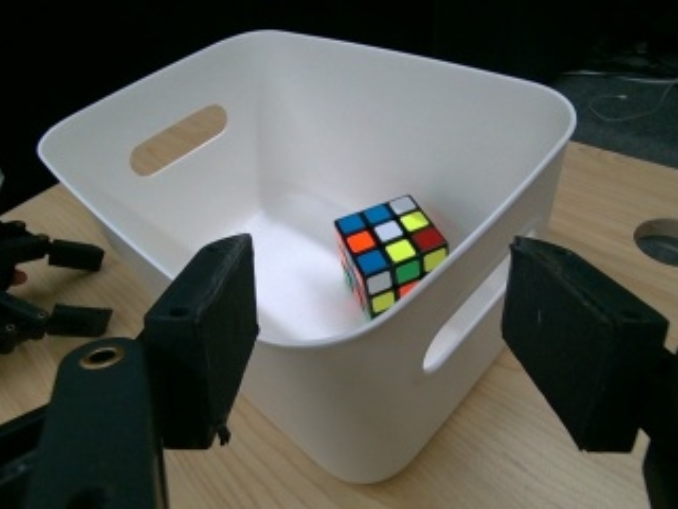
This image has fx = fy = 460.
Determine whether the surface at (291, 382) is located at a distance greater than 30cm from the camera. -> No.
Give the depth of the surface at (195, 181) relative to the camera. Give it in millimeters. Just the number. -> 362
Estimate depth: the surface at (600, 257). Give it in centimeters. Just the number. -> 32.5
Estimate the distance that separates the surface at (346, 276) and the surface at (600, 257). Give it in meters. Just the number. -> 0.181
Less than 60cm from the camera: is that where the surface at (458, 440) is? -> Yes.
